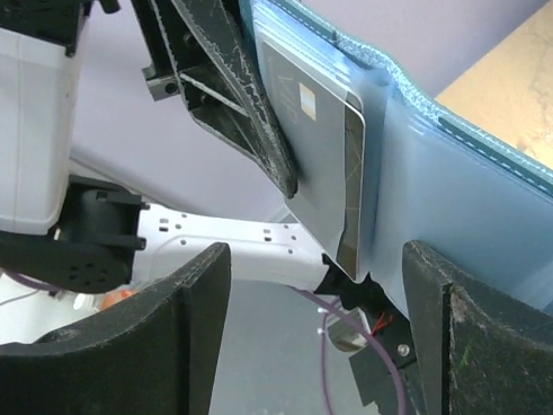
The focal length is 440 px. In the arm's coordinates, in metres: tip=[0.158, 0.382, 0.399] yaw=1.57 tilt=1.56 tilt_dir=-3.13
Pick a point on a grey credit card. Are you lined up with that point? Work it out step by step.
Grey credit card: pixel (323, 124)
Going straight down, the gripper lands at: (358, 273)
Offset right in the picture ≈ 0.024 m, after correcting for the viewing angle (in raw pixels, the point is left of the landing spot)
Offset up in the picture ≈ 0.024 m
Picture right, in the arm's axes = (cos(yaw), sin(yaw)) = (cos(1.57), sin(1.57)) = (0.001, 1.000)
Picture up, in the arm's axes = (-sin(yaw), cos(yaw)) = (-1.000, 0.001)
Move = offset right × picture right + offset up × picture up = 0.024 × (0.001, 1.000) + 0.024 × (-1.000, 0.001) = (-0.024, 0.024) m
New position = tip + move = (0.158, 0.382) + (-0.024, 0.024) = (0.134, 0.406) m
Length of the move = √((-0.024)² + 0.024²) = 0.034 m
Lined up (within 0.02 m)? 0.034 ≥ 0.02, so no
